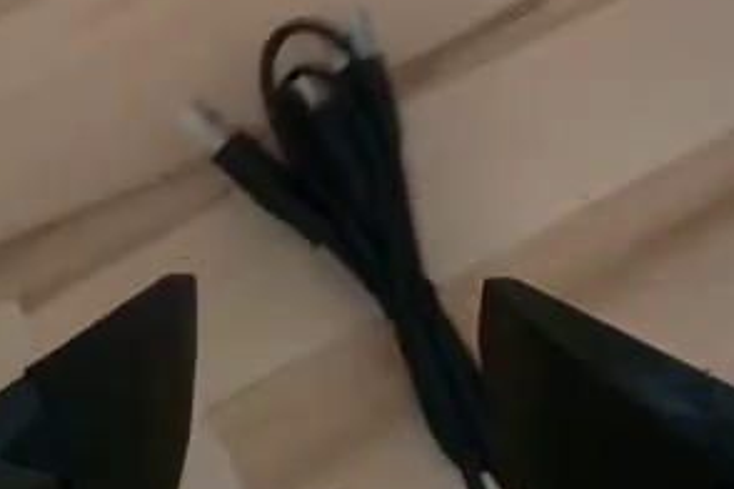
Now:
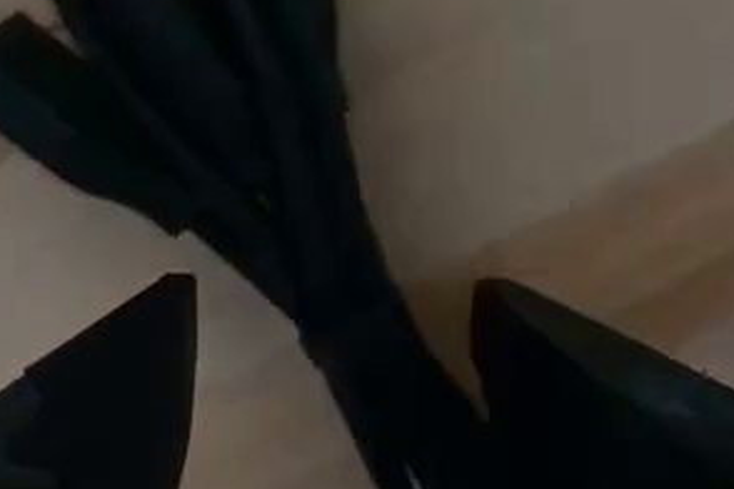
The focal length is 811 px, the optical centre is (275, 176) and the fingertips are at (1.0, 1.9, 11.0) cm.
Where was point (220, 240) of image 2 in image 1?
[343, 250]
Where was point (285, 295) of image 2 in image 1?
[381, 286]
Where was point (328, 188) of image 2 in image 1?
[403, 219]
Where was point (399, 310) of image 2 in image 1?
[435, 300]
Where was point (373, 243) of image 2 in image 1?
[417, 257]
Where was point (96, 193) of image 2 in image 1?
[281, 218]
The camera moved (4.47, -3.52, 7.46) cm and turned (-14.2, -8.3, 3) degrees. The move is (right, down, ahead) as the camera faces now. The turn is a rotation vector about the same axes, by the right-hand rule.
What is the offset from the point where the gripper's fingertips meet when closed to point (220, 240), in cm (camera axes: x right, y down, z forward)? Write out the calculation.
Match in image 1: (343, 250)
Lens distortion: small
Without the rotation = (343, 250) rotated by (14.2, 8.3, -3) degrees = (464, 40)
Parallax in x = 464 - 220 = 244 px
Pixels from centre = 464 - 275 = 189 px
Depth = (focal length · move right - pixels from centre · move ahead) / parallax = (811 · 4.47 - 189 · 7.46) / 244 = (3625.17 - 1409.94) / 244 = 2215.23 / 244 = 9.1 cm
Right of the camera = (x - centre x) · depth / focal length = (220 - 275) · 9.1 / 811 = -0.6 cm
Down from the camera = (y - centre y) · depth / focal length = (240 - 176) · 9.1 / 811 = 0.7 cm
From the fingertips = (right, down, depth) - fingertips = (-0.6, 0.7, 9.1) - (1.0, 1.9, 11.0) = (-1.6, -1.2, -1.9) cm
Between the fingers? maybe
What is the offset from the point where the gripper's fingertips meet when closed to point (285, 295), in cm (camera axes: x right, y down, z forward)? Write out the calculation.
Match in image 1: (381, 286)
Lens distortion: small
Without the rotation = (381, 286) rotated by (14.2, 8.3, -3) degrees = (504, 75)
Parallax in y = 75 - 295 = -220 px
Pixels from centre = 75 - 176 = -101 px
Depth = (focal length · move down - pixels from centre · move ahead) / parallax = (811 · (-3.52) - (-101) · 7.46) / (-220) = (-2854.72 - (-753.46)) / (-220) = -2101.26 / (-220) = 9.6 cm
Right of the camera = (x - centre x) · depth / focal length = (285 - 275) · 9.6 / 811 = 0.1 cm
Down from the camera = (y - centre y) · depth / focal length = (295 - 176) · 9.6 / 811 = 1.4 cm
From the fingertips = (right, down, depth) - fingertips = (0.1, 1.4, 9.6) - (1.0, 1.9, 11.0) = (-0.9, -0.5, -1.4) cm
Between the fingers? yes
